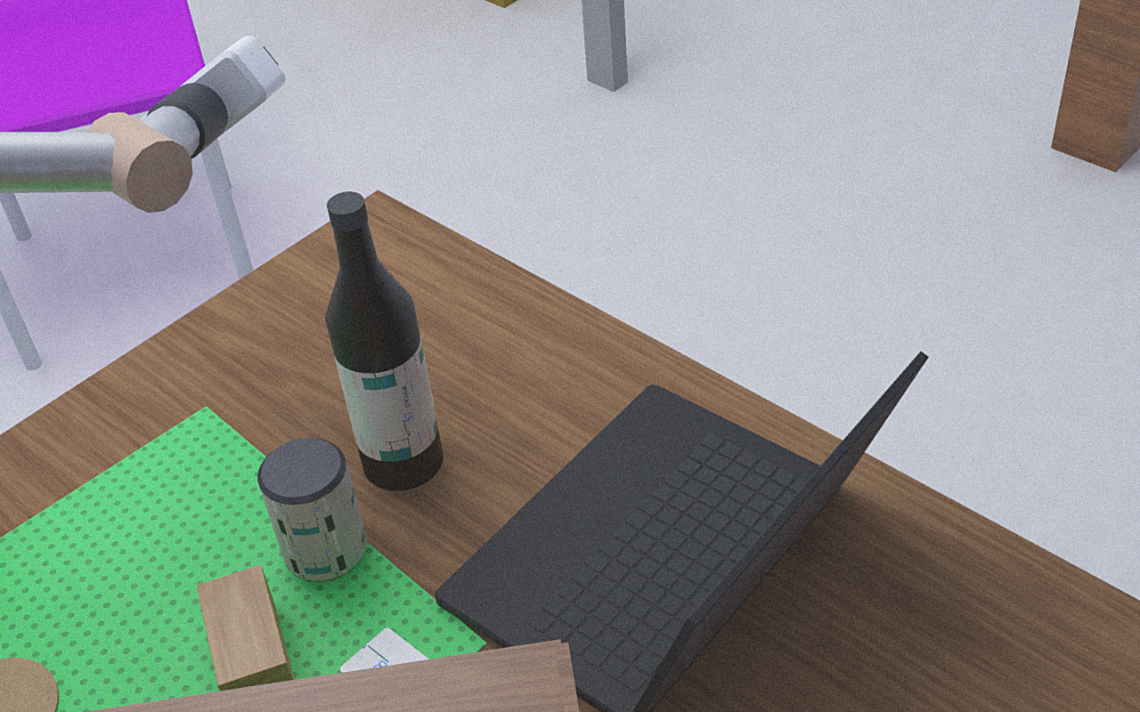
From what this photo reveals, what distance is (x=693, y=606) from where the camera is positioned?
45.24 inches

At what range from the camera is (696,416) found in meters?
1.307

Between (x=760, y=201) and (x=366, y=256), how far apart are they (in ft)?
5.020

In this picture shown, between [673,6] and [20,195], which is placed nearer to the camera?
[20,195]

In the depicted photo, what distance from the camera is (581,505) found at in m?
1.237

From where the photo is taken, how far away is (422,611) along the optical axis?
1179 millimetres

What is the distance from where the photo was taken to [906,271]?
2.386 metres

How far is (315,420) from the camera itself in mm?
1358

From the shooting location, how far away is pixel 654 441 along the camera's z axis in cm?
128.7

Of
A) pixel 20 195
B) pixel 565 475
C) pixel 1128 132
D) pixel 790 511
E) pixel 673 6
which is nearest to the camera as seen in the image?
pixel 790 511

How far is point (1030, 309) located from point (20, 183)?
1.718m

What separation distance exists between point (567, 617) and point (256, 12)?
239.8cm

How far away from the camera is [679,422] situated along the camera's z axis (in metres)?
1.303

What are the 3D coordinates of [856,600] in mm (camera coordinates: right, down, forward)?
(237, 203, 1159)

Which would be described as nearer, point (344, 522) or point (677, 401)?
point (344, 522)

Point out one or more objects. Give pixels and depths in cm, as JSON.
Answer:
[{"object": "bottle", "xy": [379, 358], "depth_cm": 117.0}, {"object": "block", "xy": [244, 630], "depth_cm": 111.0}]

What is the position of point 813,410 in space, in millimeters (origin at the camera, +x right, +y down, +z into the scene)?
(376, 85, 2161)

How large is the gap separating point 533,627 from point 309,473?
0.224 meters
